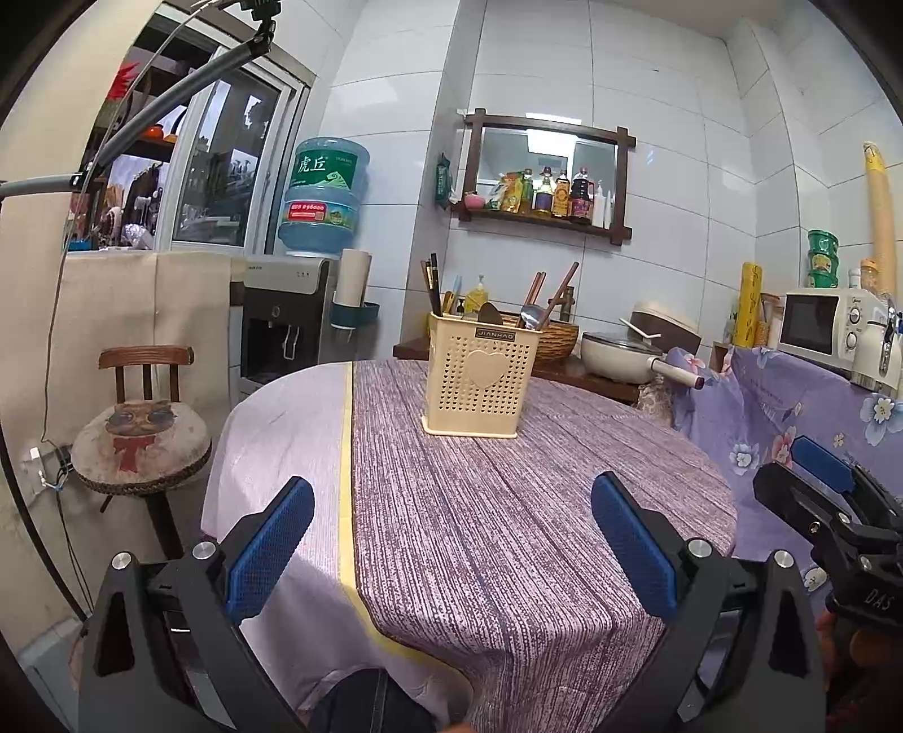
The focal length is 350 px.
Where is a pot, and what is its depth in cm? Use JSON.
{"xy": [619, 360], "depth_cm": 93.6}
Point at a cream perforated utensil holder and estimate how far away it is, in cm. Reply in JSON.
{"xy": [481, 365], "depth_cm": 43.6}
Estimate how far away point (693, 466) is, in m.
0.431
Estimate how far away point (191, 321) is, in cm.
78.6
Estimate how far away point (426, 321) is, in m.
1.356
